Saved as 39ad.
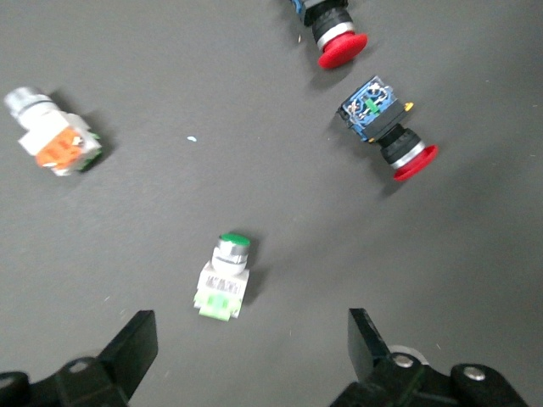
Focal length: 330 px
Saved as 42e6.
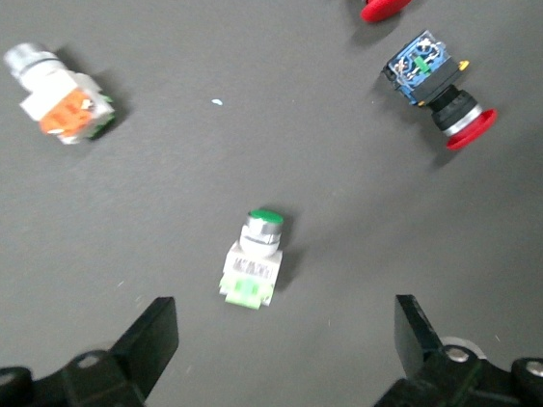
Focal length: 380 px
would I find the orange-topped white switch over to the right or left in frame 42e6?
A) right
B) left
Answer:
B
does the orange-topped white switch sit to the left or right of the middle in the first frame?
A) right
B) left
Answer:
B
